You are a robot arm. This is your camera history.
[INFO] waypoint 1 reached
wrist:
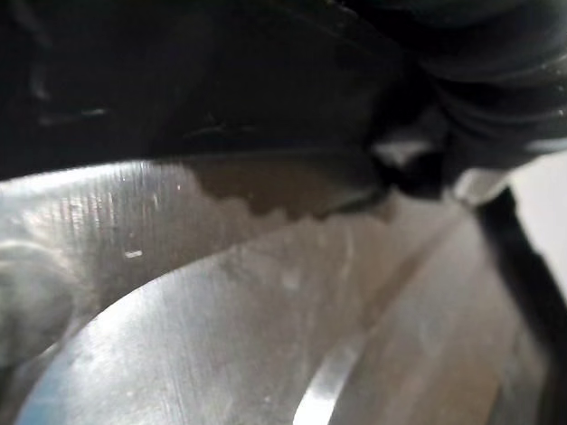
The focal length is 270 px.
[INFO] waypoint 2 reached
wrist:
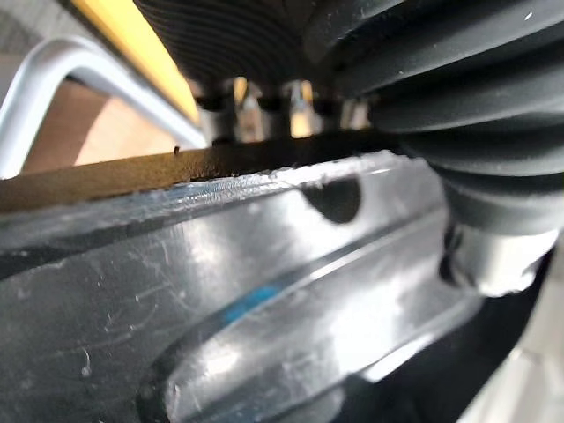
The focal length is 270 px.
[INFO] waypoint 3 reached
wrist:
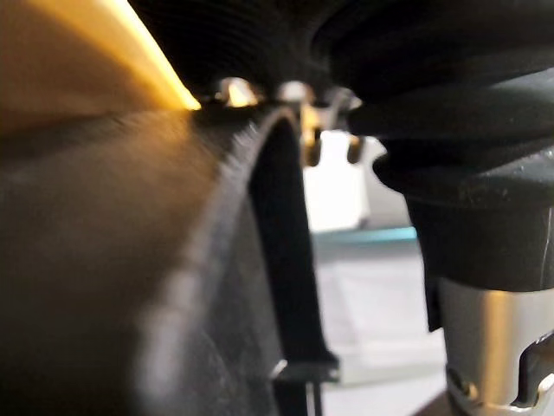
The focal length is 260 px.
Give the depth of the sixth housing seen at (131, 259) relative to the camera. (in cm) ~2.4 cm.
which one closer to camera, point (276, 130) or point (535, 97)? Point (535, 97).
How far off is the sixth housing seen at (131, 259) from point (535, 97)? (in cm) ~8.7 cm.
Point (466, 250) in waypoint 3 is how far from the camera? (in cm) ~6.0 cm.
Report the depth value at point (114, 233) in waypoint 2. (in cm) ~6.9 cm.
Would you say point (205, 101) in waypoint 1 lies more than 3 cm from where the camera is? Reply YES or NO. YES.
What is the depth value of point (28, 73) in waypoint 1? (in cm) ~3.8 cm.
